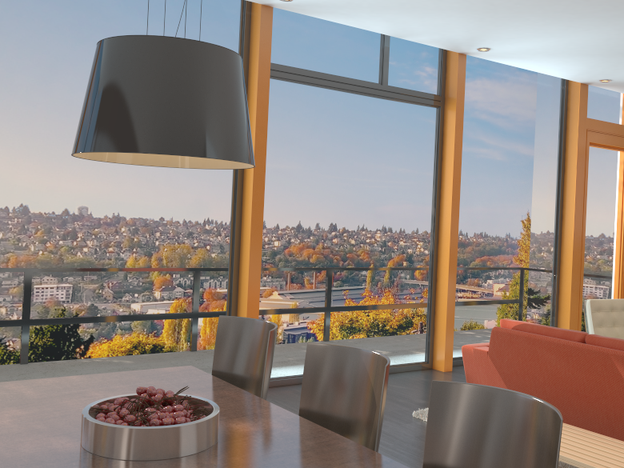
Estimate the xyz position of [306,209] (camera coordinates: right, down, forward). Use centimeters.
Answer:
(-4, -22, 623)

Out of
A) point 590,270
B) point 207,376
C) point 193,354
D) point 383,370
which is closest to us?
point 383,370

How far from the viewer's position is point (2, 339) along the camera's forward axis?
4.93m

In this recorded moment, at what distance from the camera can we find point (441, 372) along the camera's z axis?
273 inches

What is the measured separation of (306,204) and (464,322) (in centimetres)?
231

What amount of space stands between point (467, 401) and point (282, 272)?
160 inches

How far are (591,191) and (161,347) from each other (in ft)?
17.9

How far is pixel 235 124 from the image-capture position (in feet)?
7.05

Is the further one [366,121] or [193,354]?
[366,121]

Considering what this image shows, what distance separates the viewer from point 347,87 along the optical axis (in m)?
6.38

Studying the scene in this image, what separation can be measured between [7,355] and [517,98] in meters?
5.61

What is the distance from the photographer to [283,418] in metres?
2.60

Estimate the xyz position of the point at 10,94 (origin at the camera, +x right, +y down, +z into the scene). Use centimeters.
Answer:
(-204, -95, 488)

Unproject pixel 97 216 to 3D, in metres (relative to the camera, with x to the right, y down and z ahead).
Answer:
(-1.56, -0.13, 5.24)

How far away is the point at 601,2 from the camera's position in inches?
202

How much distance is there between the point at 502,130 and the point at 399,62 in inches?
61.4

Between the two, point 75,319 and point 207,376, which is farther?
point 75,319

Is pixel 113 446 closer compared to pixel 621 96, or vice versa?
pixel 113 446

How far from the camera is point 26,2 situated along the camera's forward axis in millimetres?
4910

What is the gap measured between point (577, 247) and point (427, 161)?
92.6 inches

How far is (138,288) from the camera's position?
543cm

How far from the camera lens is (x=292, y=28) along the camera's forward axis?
607 cm

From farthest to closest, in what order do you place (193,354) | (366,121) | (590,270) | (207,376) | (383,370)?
1. (590,270)
2. (366,121)
3. (193,354)
4. (207,376)
5. (383,370)
